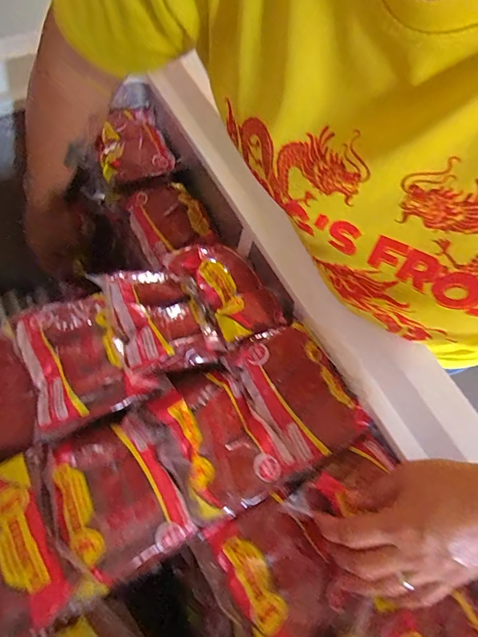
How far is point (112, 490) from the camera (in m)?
0.303
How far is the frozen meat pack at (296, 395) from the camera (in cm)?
37.5
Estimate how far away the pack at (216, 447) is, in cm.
34.1
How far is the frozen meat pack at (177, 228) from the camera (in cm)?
50.6
